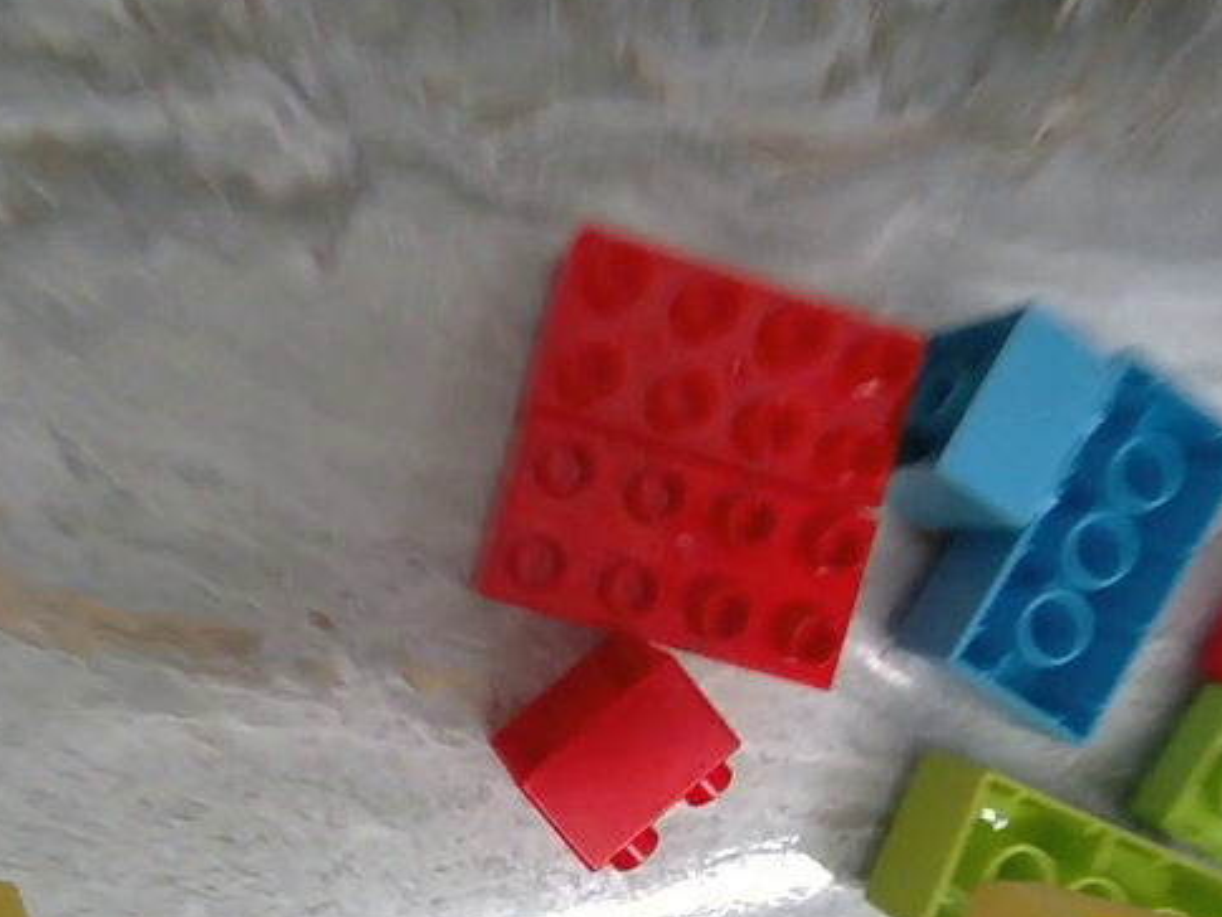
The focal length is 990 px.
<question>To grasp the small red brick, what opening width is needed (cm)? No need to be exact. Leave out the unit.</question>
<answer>3</answer>
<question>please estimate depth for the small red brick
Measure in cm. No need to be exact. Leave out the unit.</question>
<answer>15</answer>
